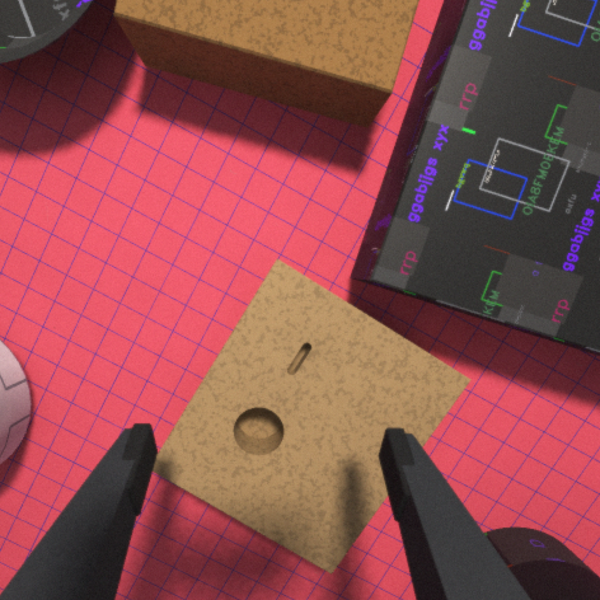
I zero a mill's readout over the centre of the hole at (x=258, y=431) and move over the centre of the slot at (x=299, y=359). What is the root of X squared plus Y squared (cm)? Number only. 3.8
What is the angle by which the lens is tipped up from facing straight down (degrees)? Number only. 6
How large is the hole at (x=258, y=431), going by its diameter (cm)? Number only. 2.3
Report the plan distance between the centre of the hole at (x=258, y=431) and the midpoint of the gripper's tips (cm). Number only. 1.9
